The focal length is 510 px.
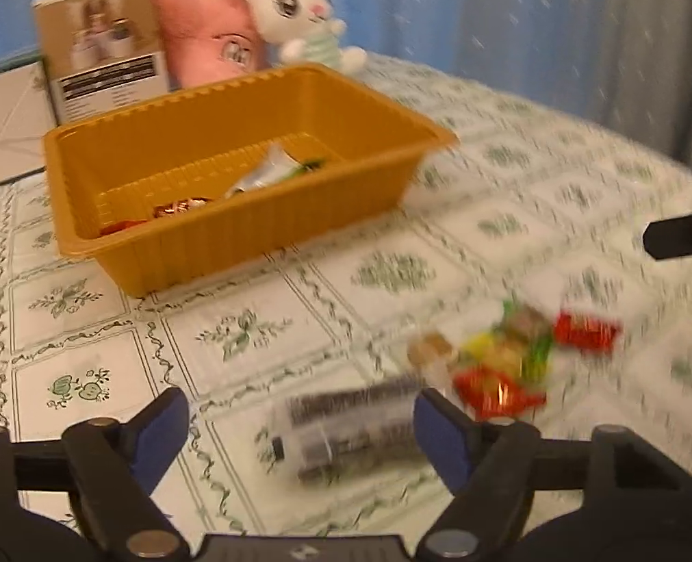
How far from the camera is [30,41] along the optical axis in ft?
2.22

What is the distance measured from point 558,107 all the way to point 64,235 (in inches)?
45.72

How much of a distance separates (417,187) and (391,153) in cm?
9.3

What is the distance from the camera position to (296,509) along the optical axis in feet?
0.66

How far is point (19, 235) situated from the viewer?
1.224 feet

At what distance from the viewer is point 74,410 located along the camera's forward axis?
237 millimetres

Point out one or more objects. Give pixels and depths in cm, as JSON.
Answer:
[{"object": "brown product box", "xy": [101, 40], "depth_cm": 46.3}, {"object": "orange tray", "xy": [248, 224], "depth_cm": 30.9}, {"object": "pink plush", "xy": [207, 26], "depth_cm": 53.7}, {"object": "white bunny plush", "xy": [300, 5], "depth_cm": 54.4}, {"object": "dark snack packet", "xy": [351, 437], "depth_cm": 20.5}]

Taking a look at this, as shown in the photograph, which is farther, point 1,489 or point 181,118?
point 181,118

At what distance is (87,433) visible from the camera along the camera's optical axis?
0.286 feet

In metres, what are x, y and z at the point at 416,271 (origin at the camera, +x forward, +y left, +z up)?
(0.329, -0.046, 0.006)

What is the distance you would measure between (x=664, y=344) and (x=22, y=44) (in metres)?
0.96

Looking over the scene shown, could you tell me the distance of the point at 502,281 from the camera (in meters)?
0.32

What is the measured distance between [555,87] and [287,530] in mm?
1165

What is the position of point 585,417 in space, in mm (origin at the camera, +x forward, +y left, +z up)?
(231, -121, -68)

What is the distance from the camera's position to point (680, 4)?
2.873 feet

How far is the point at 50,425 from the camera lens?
0.23 meters

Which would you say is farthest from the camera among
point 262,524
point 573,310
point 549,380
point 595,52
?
point 595,52

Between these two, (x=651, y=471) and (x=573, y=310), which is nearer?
(x=651, y=471)
